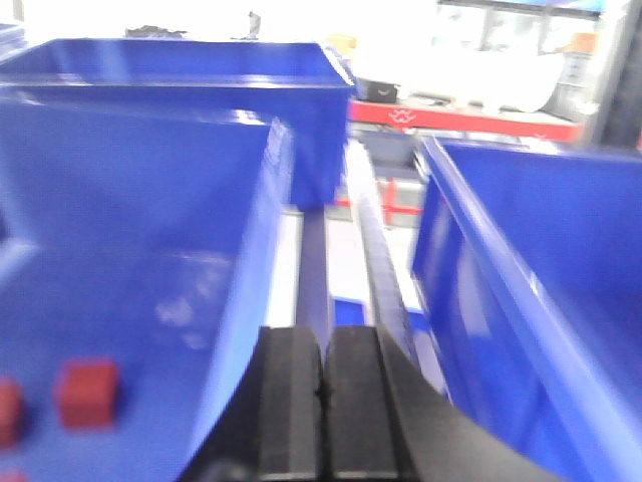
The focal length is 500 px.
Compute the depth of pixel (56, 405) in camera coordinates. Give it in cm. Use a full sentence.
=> The depth of pixel (56, 405) is 35.5 centimetres.
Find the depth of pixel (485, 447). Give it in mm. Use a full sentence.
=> In this image, the depth of pixel (485, 447) is roughly 72 millimetres.
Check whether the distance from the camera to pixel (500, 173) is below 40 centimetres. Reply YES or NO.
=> NO.
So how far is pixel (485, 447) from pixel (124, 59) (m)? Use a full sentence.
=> The direct distance between pixel (485, 447) and pixel (124, 59) works out to 0.939 metres.
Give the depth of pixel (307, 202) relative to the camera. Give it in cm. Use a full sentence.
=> In this image, the depth of pixel (307, 202) is roughly 68.9 centimetres.
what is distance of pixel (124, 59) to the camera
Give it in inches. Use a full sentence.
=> Pixel (124, 59) has a depth from the camera of 34.4 inches.
